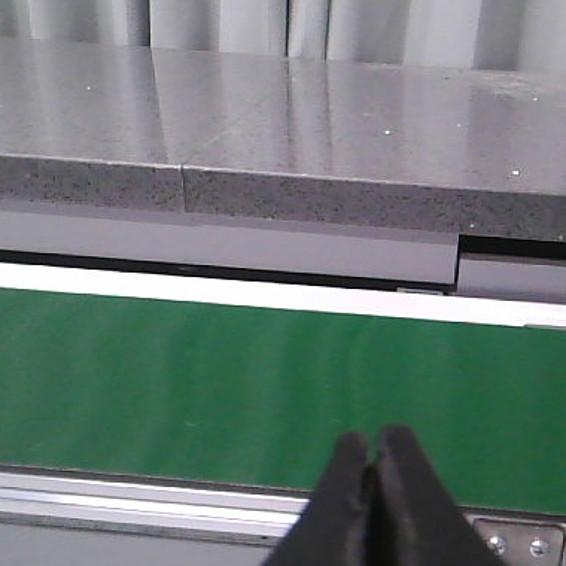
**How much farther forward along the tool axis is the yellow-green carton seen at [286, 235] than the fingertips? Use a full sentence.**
I can't see the yellow-green carton here.

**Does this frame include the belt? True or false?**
True

